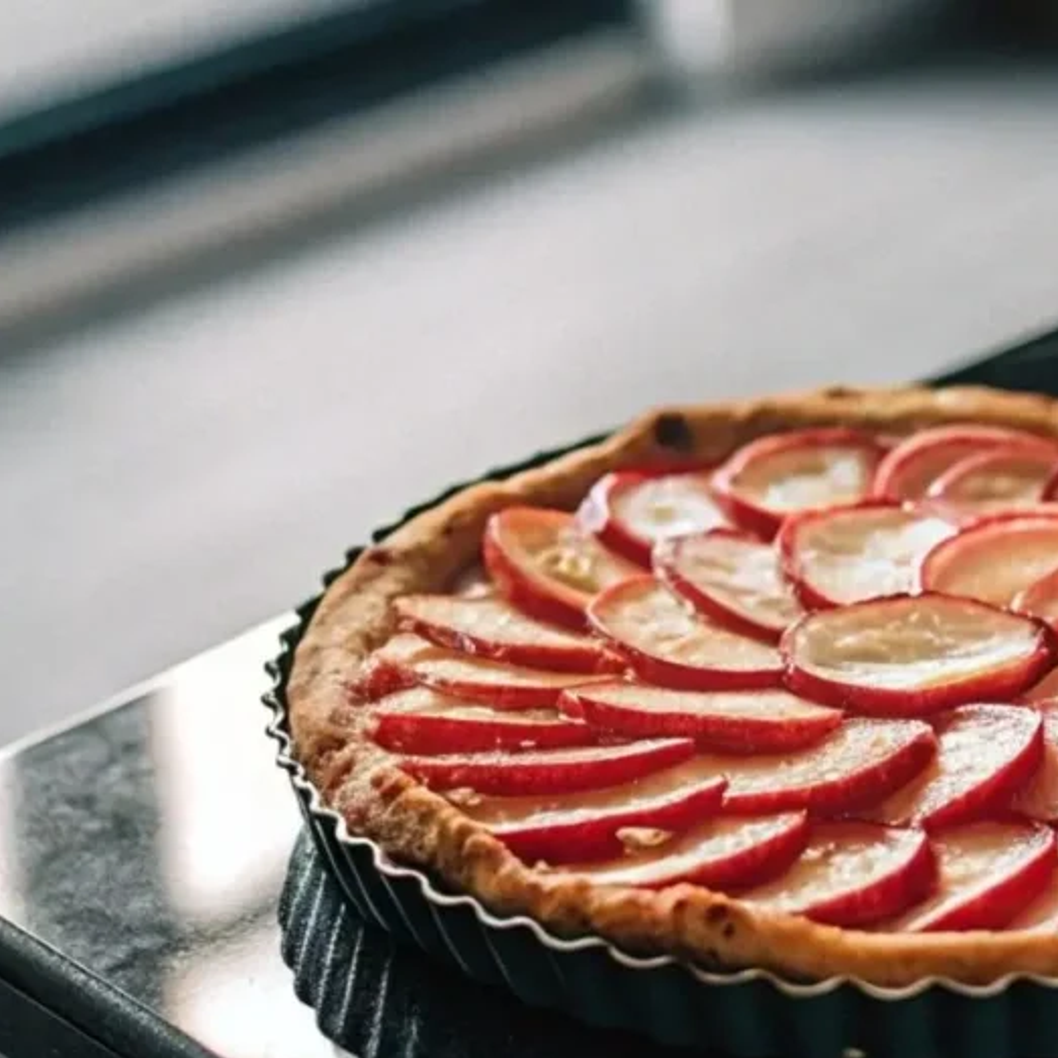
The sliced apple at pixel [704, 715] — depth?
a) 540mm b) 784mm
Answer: b
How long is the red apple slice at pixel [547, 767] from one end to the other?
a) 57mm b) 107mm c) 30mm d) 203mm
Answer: a
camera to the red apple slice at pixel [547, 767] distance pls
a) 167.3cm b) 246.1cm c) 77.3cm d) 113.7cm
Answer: c
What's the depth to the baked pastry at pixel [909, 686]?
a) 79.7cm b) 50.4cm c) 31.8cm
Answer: a
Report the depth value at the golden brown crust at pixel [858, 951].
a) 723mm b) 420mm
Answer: a
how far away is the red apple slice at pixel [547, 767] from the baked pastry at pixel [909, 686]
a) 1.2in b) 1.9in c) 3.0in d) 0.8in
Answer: c
